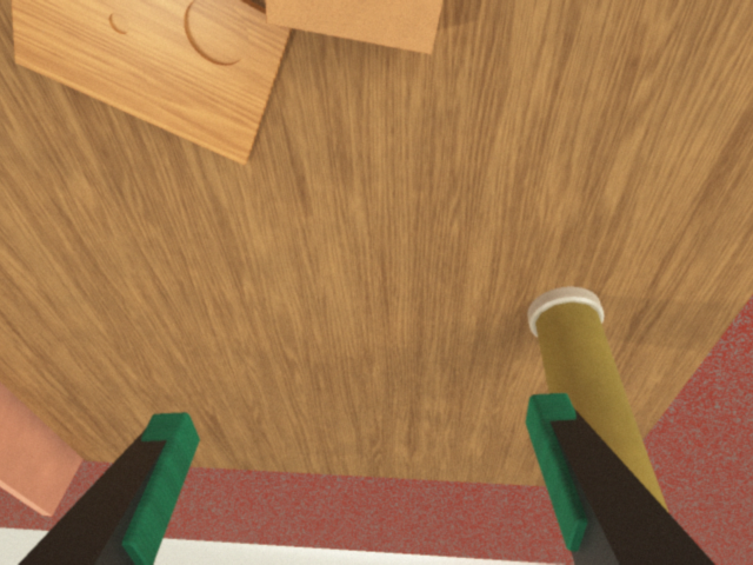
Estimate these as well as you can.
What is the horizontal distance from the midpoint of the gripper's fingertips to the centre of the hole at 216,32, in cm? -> 15.9
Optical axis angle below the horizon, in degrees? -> 45
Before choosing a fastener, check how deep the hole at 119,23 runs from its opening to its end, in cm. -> 0.3
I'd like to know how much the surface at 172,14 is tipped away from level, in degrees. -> 0
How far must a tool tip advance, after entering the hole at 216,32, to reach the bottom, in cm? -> 0.5
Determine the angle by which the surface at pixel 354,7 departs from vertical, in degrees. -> 90
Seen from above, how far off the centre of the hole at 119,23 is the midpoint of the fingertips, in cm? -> 23.9
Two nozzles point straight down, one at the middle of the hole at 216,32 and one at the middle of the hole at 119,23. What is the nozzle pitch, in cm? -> 8.1
